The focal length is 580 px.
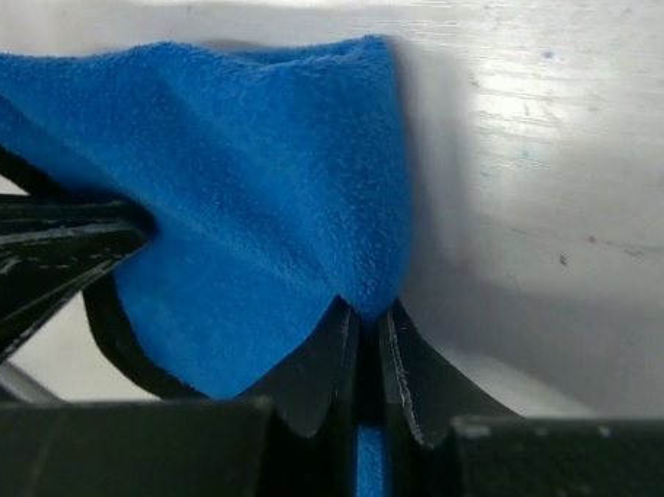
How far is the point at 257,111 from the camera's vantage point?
122 mm

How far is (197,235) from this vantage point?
6.91 inches

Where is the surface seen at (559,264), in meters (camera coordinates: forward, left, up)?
(0.119, -0.048, -0.003)

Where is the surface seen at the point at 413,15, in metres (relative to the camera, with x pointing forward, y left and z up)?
(0.115, -0.017, 0.048)

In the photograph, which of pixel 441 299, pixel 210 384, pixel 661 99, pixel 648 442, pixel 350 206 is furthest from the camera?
pixel 210 384

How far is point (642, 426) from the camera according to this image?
0.105 feet

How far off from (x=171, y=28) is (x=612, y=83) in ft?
0.394

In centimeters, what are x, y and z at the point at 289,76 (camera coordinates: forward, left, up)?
(11.8, 0.9, 3.5)

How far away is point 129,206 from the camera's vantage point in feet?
0.611

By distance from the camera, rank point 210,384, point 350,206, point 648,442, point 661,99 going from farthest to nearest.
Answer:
point 210,384 → point 350,206 → point 661,99 → point 648,442

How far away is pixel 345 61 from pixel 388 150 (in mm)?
20

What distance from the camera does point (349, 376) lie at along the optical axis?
91 millimetres

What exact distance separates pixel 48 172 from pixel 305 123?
0.343 feet

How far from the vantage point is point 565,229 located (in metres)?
0.115

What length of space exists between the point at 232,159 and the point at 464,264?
61 millimetres

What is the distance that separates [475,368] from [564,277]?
0.130 ft

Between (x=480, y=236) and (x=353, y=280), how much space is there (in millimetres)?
31

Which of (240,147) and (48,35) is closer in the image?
(240,147)

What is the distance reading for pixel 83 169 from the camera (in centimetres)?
17.7

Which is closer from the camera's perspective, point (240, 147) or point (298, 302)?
point (240, 147)

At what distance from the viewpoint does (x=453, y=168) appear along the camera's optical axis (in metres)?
0.125

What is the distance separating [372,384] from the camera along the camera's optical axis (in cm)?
11.9

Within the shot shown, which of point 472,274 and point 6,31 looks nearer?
point 472,274
